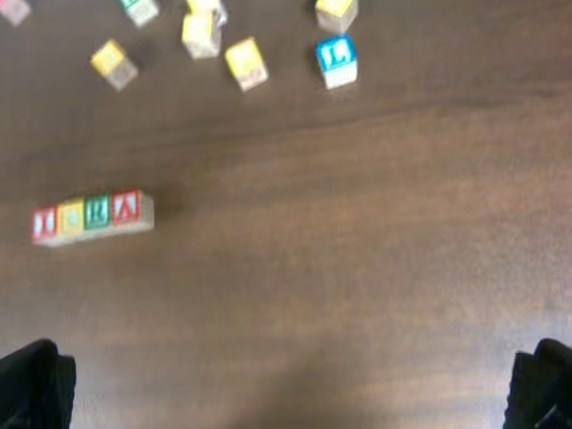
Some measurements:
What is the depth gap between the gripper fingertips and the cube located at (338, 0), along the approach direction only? Around 0.395 m.
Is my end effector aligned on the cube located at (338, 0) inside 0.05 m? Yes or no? No.
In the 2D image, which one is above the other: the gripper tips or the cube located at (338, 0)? The cube located at (338, 0).
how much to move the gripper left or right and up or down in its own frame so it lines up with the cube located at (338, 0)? Right by 0.066 m / up by 0.087 m.
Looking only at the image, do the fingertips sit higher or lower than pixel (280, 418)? Higher.
